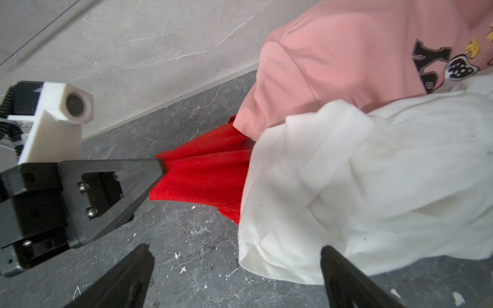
1. The pink garment at (373, 53) would end up on which side, left or right, if the picture were turned through 180°? Format: JSON
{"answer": "left"}
2. Suppose someone pokes the pink garment at (373, 53) so it slides right in the picture; does it go away from the centre or toward the centre of the frame? Format: JSON
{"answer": "away from the centre"}
